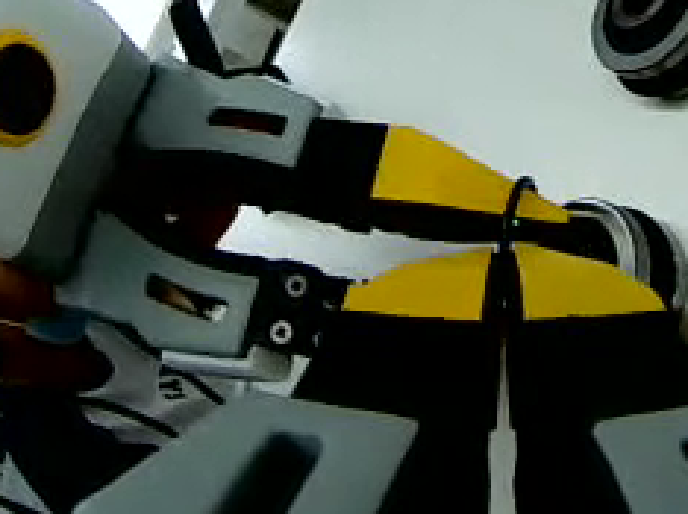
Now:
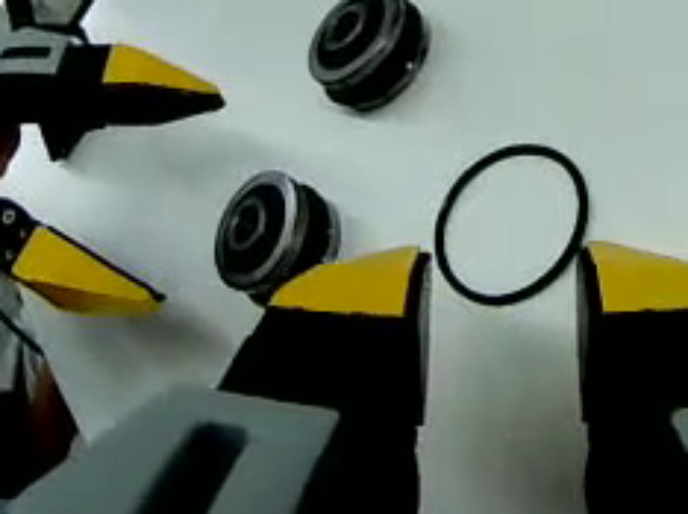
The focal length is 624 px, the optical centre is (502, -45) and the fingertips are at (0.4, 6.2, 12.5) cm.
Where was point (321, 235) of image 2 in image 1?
[666, 262]
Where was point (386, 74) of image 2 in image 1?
out of view
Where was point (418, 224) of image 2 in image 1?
out of view
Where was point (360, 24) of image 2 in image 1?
out of view
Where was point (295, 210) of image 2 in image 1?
[630, 238]
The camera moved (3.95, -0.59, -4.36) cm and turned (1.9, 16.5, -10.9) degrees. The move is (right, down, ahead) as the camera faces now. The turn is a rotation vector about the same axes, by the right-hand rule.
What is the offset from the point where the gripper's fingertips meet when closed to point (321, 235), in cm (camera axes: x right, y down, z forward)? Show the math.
Same point in image 1: (666, 262)
Lens distortion: too large to triangulate
Depth ≈ 16.3 cm
Right of the camera ≈ -5.3 cm
Down from the camera ≈ 8.1 cm
From the fingertips = (right, down, depth) - fingertips = (-5.3, 8.1, 16.3) - (0.4, 6.2, 12.5) = (-5.7, 1.9, 3.8) cm
Between the fingers? no
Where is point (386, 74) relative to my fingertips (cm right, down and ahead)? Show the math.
Same point in image 1: out of view, so can't triangulate
Depth ≈ 19.6 cm
Right of the camera = (x - centre x) * depth / focal length = (386 - 502) * 19.6 / 624 = -3.6 cm
Down from the camera = (y - centre y) * depth / focal length = (74 - (-45)) * 19.6 / 624 = 3.7 cm
From the fingertips = (right, down, depth) - fingertips = (-3.6, 3.7, 19.6) - (0.4, 6.2, 12.5) = (-4.0, -2.5, 7.1) cm
Between the fingers? no
